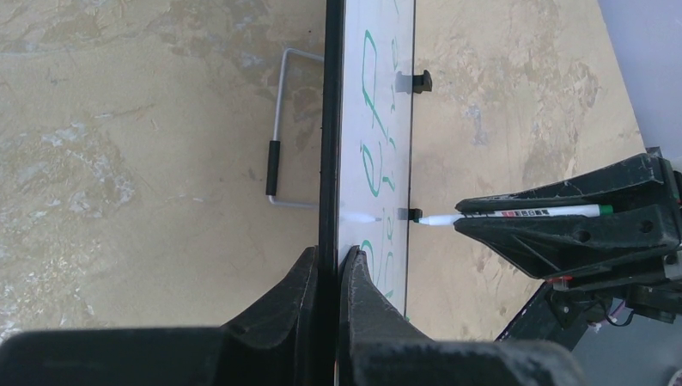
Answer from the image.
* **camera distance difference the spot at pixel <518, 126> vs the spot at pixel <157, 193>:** 7.5 inches.
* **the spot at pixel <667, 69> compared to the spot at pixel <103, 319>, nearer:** The spot at pixel <103, 319>.
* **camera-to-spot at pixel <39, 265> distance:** 11.3 inches.
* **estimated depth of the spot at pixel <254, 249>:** 14.0 inches.
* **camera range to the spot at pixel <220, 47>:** 13.4 inches.
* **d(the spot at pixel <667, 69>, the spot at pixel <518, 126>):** 12.4 inches.
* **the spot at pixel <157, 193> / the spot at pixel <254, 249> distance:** 3.9 inches.
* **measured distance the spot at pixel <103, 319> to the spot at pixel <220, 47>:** 10.0 inches.
